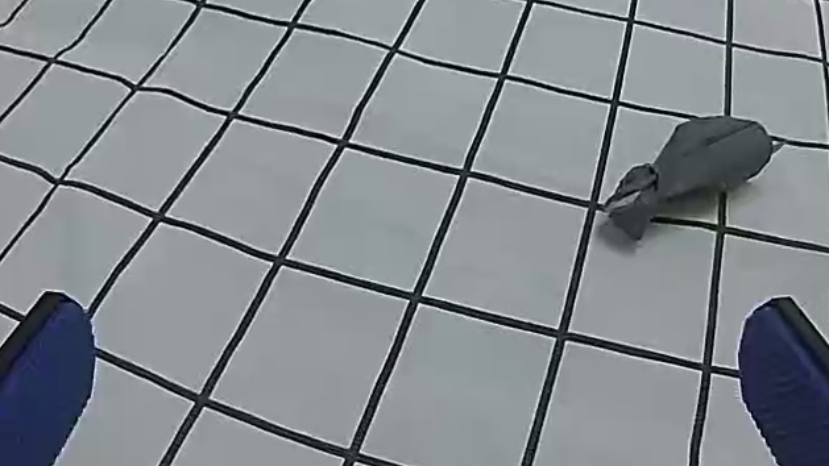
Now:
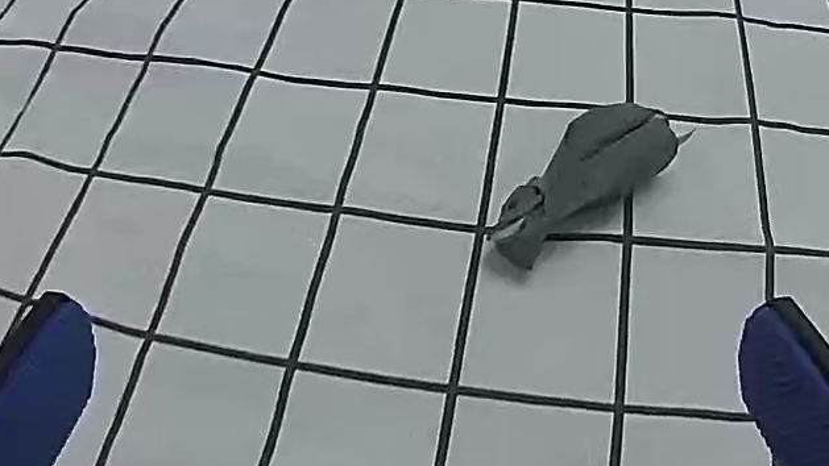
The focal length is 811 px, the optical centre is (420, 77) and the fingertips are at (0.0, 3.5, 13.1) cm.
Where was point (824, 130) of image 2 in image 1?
out of view
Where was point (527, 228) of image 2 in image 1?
[641, 200]
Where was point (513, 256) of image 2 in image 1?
[625, 225]
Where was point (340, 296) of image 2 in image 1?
[463, 248]
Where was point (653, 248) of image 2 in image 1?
[742, 239]
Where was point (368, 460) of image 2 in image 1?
[479, 388]
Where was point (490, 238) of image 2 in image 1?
[604, 211]
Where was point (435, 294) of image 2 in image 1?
[549, 254]
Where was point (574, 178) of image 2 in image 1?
[681, 167]
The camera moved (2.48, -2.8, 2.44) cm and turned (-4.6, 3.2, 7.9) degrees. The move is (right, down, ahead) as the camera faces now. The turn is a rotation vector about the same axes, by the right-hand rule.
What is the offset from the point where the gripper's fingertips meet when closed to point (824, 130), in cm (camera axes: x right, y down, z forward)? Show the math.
Match in image 1: out of view, so can't triangulate
Depth by eye ~ 22.7 cm
Right of the camera ~ 12.4 cm
Down from the camera ~ 1.6 cm
Offset = (right, down, depth) - fingertips = (12.4, 1.6, 22.7) - (0.0, 3.5, 13.1) = (12.4, -1.9, 9.6) cm
Between the fingers? no
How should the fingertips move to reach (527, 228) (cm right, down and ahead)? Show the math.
Match in image 1: (641, 200)
Lens distortion: small
Corrected for the turn = (641, 200) rotated by (4.6, -3.2, -7.9) degrees = (602, 105)
Disparity in y = 105 - 228 = -123 px
Pixels from centre = 105 - 77 = 28 px
Depth = (focal length * move down - pixels from centre * move ahead) / disparity = (811 * (-2.8) - 28 * 2.44) / (-123) = (-2270.8 - 68.32) / (-123) = -2339.12 / (-123) = 19.0 cm
Right of the camera = (x - centre x) * depth / focal length = (527 - 420) * 19.0 / 811 = 2.5 cm
Down from the camera = (y - centre y) * depth / focal length = (228 - 77) * 19.0 / 811 = 3.5 cm
Offset = (right, down, depth) - fingertips = (2.5, 3.5, 19.0) - (0.0, 3.5, 13.1) = (2.5, 0.0, 5.9) cm
Between the fingers? no
